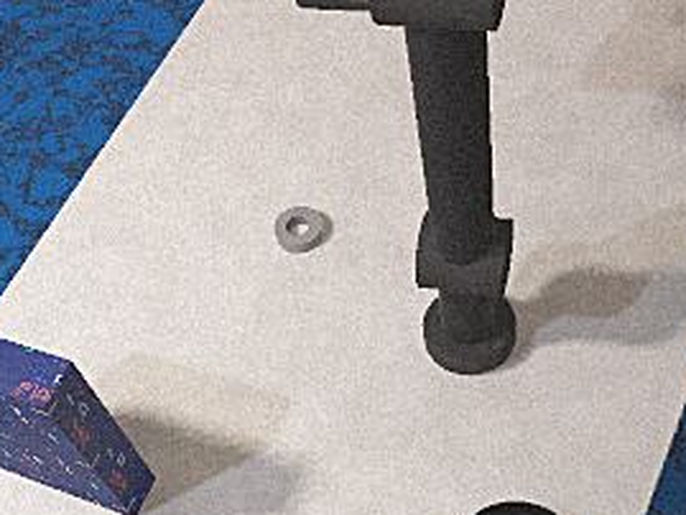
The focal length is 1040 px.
Q: does pixel (587, 483) exceed 60 cm in distance from the camera
Answer yes or no.
A: Yes.
Q: does pixel (126, 151) exceed 250 cm in distance from the camera
Answer yes or no.
A: No.
Q: does pixel (503, 513) exceed 80 cm in distance from the camera
Answer yes or no.
A: Yes.
Q: does pixel (95, 427) exceed 200 cm in distance from the camera
Answer yes or no.
A: No.
Q: does pixel (34, 452) exceed 70 cm in distance from the camera
Answer yes or no.
A: Yes.
Q: does pixel (65, 388) exceed 200 cm in distance from the camera
Answer yes or no.
A: No.
Q: What is the Euclidean distance between pixel (34, 452) and pixel (47, 330) in centimeters?
A: Roughly 28.0 cm.
Q: I'd like the distance from the camera to pixel (47, 330). [centimeters]
A: Roughly 135.7 cm.
